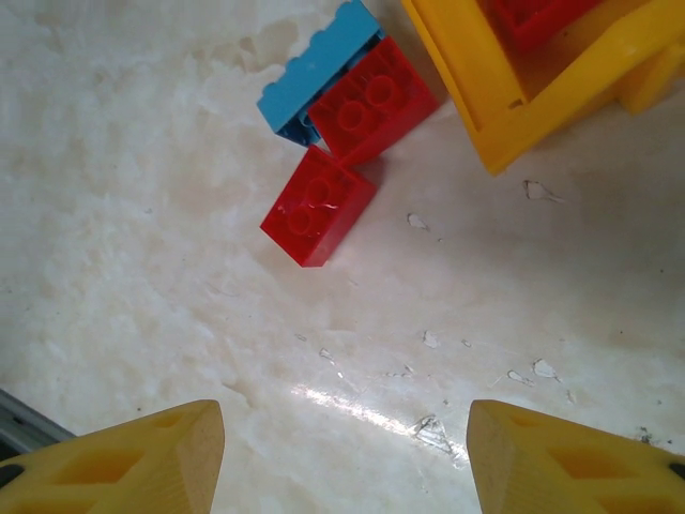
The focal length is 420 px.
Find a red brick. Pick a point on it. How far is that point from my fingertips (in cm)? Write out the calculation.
Where the fingertips would meet: at (345, 420), depth: about 9.3 cm
Red brick: at (319, 206), depth: about 19.2 cm
Forward = object depth - fingertip depth = 19.2 - 9.3 = 9.9 cm
Right of the fingertips: about -1.1 cm
Down from the fingertips: about -6.0 cm
Distance = sqrt(forward^2 + right^2 + down^2) = sqrt(9.9^2 + (-1.1)^2 + (-6.0)^2) = 11.6 cm
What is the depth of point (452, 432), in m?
0.187
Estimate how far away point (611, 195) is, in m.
0.159
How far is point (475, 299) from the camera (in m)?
0.182
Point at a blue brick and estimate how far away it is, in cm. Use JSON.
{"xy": [316, 70], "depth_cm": 18.1}
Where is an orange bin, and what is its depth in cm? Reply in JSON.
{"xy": [482, 107], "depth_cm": 14.4}
